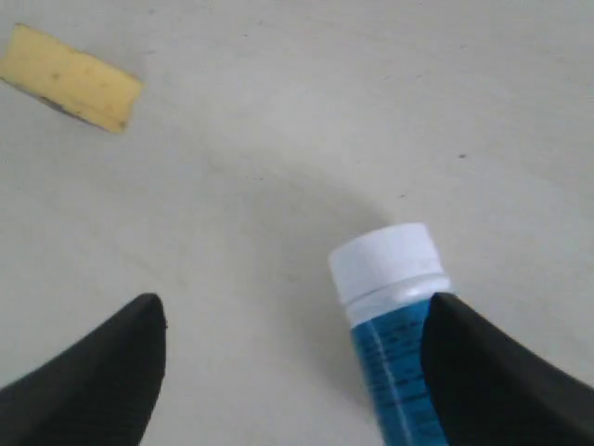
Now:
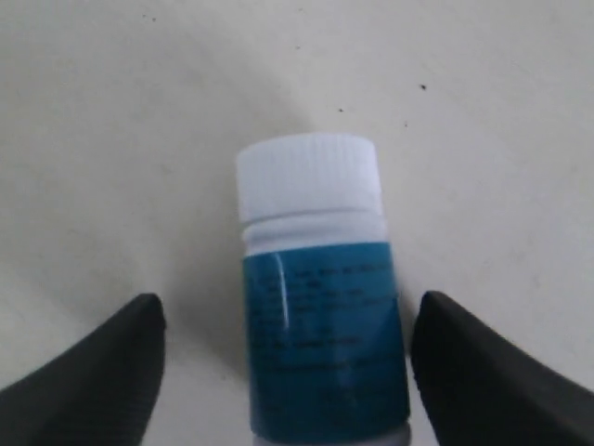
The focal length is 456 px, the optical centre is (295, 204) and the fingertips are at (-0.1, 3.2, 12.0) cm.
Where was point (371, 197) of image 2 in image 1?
[427, 263]
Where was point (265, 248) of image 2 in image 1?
[362, 319]
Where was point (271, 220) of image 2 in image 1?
[361, 298]
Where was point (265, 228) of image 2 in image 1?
[358, 305]
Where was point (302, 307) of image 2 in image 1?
[389, 358]
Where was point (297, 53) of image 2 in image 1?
[359, 165]
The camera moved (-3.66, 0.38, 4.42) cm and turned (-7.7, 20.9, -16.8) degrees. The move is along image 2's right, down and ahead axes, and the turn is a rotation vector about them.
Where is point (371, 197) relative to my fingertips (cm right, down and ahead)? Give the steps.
Same point in image 1: (427, 263)
Lens distortion: small
Corrected for the turn = (427, 263) rotated by (7.7, -20.9, 16.8) degrees = (246, 211)
Shift in x = 246 - 371 = -125 px
Pixels from centre = 246 - 295 = -49 px
Depth = (focal length · move right - pixels from centre · move ahead) / shift = (456 · (-3.66) - (-49) · 4.42) / (-125) = (-1668.96 - (-216.58)) / (-125) = -1452.38 / (-125) = 11.6 cm
Right of the camera = (x - centre x) · depth / focal length = (371 - 295) · 11.6 / 456 = 1.9 cm
Down from the camera = (y - centre y) · depth / focal length = (197 - 204) · 11.6 / 456 = -0.2 cm
Offset = (right, down, depth) - fingertips = (1.9, -0.2, 11.6) - (-0.1, 3.2, 12.0) = (2.0, -3.4, -0.4) cm
Between the fingers? no
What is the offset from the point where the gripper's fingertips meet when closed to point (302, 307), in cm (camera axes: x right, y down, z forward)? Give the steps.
Same point in image 1: (389, 358)
Lens distortion: small
Corrected for the turn = (389, 358) rotated by (7.7, -20.9, 16.8) degrees = (184, 289)
Shift in x = 184 - 302 = -118 px
Pixels from centre = 184 - 295 = -111 px
Depth = (focal length · move right - pixels from centre · move ahead) / shift = (456 · (-3.66) - (-111) · 4.42) / (-118) = (-1668.96 - (-490.62)) / (-118) = -1178.34 / (-118) = 10.0 cm
Right of the camera = (x - centre x) · depth / focal length = (302 - 295) · 10.0 / 456 = 0.2 cm
Down from the camera = (y - centre y) · depth / focal length = (307 - 204) · 10.0 / 456 = 2.3 cm
Offset = (right, down, depth) - fingertips = (0.2, 2.3, 10.0) - (-0.1, 3.2, 12.0) = (0.3, -0.9, -2.0) cm
Between the fingers? maybe
